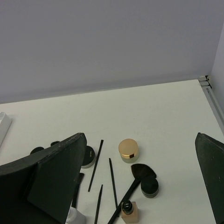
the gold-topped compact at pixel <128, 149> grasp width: 53 mm
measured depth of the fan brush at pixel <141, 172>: 507 mm
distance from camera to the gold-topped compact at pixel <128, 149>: 512 mm
